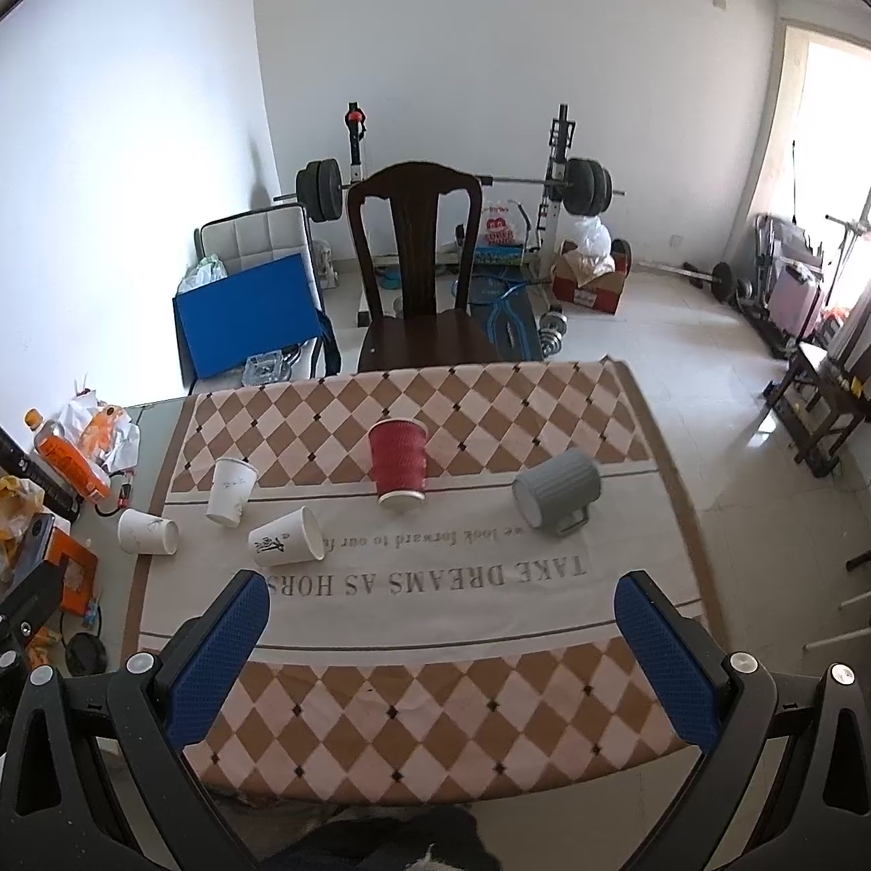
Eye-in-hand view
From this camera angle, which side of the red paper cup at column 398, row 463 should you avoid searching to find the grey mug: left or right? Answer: left
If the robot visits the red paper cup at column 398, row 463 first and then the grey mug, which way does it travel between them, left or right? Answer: right
